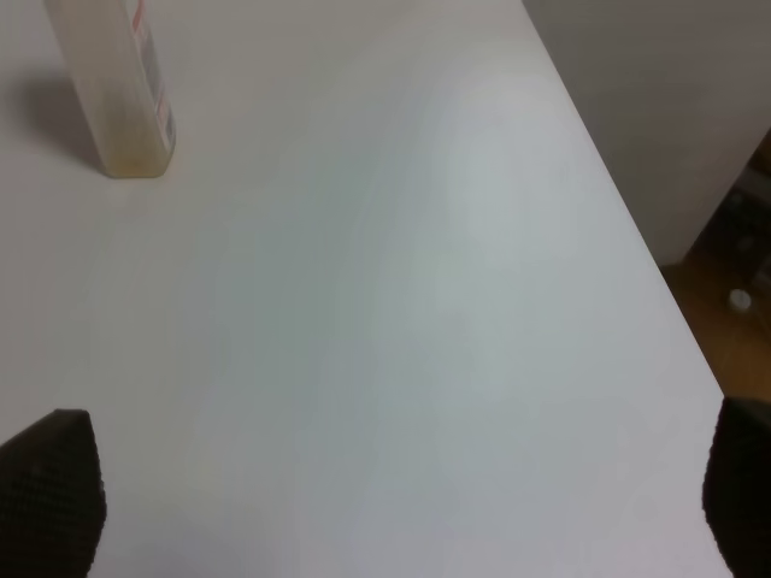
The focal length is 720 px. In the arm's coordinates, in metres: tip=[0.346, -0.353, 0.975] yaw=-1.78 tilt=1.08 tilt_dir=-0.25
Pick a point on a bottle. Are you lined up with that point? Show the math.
Bottle: at (116, 83)
Spot straight below the gripper: below the image
Offset right in the image: about -0.147 m
Offset up in the image: about 0.311 m
Image right, in the arm's axes = (cos(yaw), sin(yaw)) = (cos(-1.78), sin(-1.78)) = (-0.208, -0.978)
Image up, in the arm's axes = (-sin(yaw), cos(yaw)) = (0.978, -0.208)
Move = offset right * image right + offset up * image up = -0.147 * (-0.208, -0.978) + 0.311 * (0.978, -0.208) = (0.335, 0.079) m
New position = tip + move = (0.346, -0.353) + (0.335, 0.079) = (0.681, -0.274) m
Distance to move = sqrt(0.335^2 + 0.079^2) = 0.344 m
Lined up (within 0.02 m)? 0.344 >= 0.02, so no
